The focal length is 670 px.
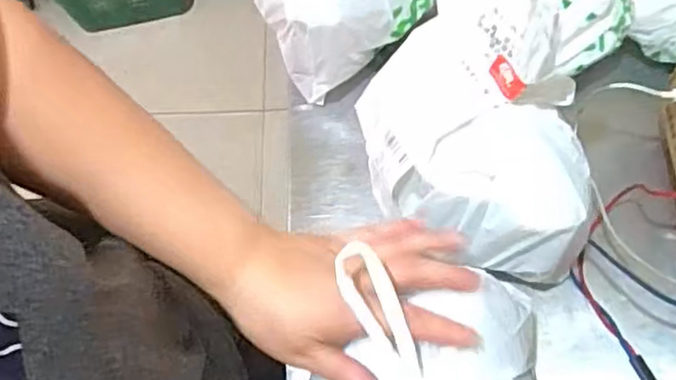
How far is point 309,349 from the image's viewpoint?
415 mm

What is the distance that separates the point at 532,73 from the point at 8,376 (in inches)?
13.67

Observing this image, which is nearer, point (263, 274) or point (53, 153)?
point (53, 153)

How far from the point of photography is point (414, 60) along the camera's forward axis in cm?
52.8

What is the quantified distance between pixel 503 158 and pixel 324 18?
0.635 ft

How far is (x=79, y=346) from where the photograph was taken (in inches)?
10.48

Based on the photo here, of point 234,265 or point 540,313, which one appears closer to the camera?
point 234,265

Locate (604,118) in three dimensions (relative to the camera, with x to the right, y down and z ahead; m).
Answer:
(0.250, -0.067, 0.625)

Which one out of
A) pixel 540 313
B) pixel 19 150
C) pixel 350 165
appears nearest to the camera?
pixel 19 150

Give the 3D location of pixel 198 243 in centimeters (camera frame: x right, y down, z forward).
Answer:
(-8.5, 3.3, 41.1)

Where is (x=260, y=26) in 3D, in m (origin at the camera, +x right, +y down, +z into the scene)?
(-0.179, -0.378, 1.601)

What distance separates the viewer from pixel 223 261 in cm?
41.5

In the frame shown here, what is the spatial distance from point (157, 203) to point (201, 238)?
0.111ft

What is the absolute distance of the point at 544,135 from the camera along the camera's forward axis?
47.6cm

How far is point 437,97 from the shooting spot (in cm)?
49.6

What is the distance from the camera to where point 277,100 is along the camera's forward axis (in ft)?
5.11

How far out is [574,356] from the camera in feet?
1.76

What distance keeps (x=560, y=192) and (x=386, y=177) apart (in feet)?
0.41

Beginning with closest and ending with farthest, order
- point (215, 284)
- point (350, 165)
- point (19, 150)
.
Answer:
point (19, 150)
point (215, 284)
point (350, 165)

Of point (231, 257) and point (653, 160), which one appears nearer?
point (231, 257)

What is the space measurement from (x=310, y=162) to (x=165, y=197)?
0.24 metres

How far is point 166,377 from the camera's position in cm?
33.3

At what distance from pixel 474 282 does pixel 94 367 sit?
25.4cm
